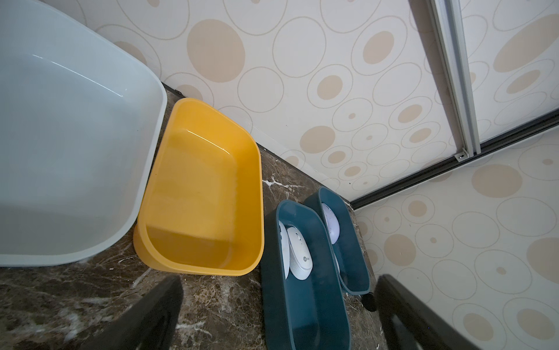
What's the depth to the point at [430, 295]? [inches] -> It's roughly 24.4 inches from the lens.
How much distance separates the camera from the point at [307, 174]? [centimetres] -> It's about 69.4 centimetres away.
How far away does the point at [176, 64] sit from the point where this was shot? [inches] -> Depth: 14.7 inches.
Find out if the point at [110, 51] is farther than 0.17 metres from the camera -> yes
